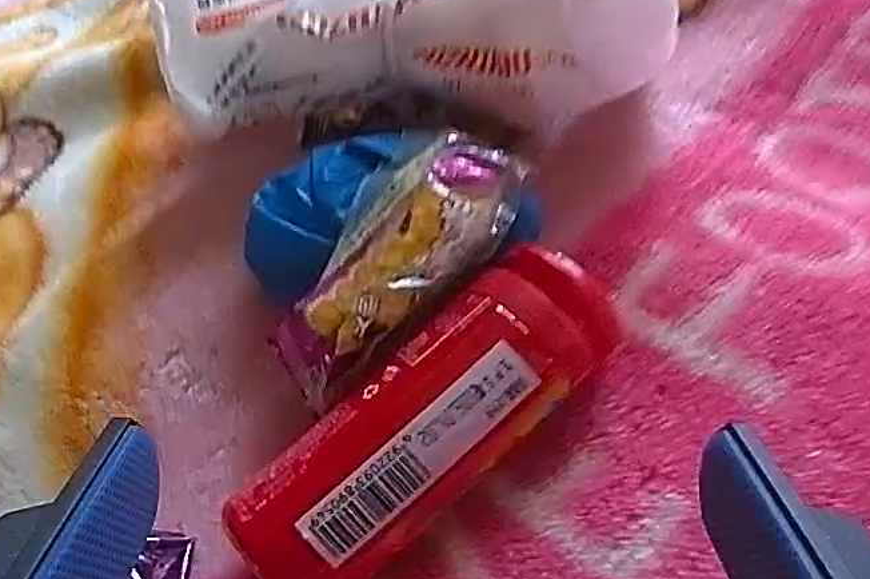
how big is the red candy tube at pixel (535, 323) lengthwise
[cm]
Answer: 9.2cm
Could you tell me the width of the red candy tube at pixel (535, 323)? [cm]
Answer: 3.0cm
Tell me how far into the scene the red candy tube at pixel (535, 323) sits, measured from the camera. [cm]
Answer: 17.1cm
